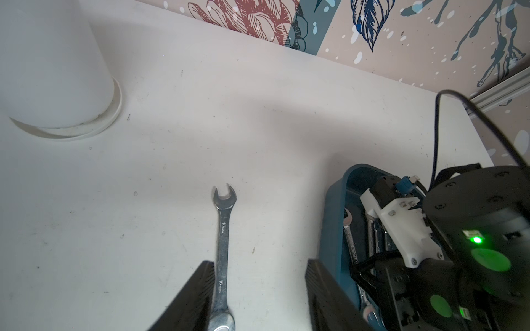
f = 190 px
[request] Which direction, left or right, aligns the end effector with the loose wrench at [223, 238]?
(A) left
(B) right
[reply] A
[request] What is the depth gap between the gripper fingertips and the loose wrench at [223, 238], along the approach direction only?
(A) 58 mm
(B) 115 mm
[reply] B
